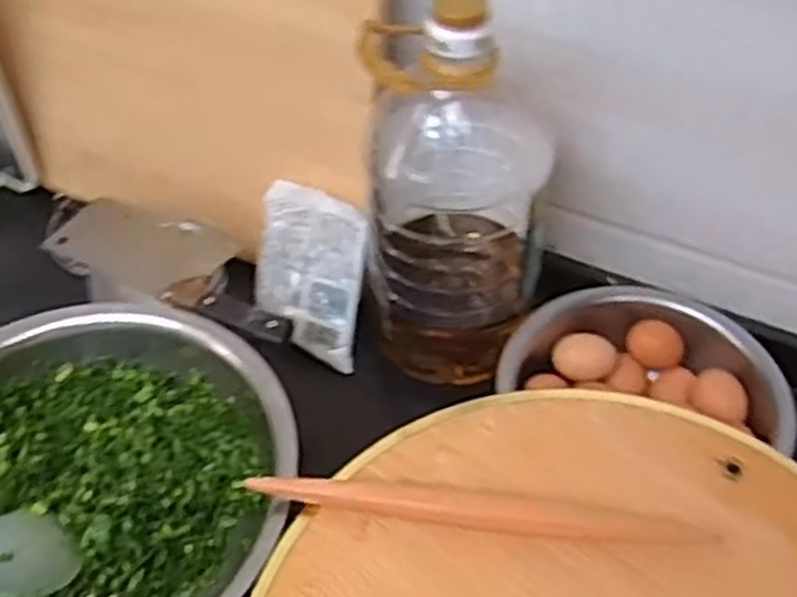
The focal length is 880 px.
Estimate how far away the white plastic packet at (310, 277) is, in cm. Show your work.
Edge pixels: (318, 189), (302, 349)
Real span ≈ 15.4 cm
Span in pixels = √((318 - 302)² + (349 - 189)²) = 161 px
Depth = focal length · real span / span in pixels = 880 · 15.4 / 161 = 84.2 cm
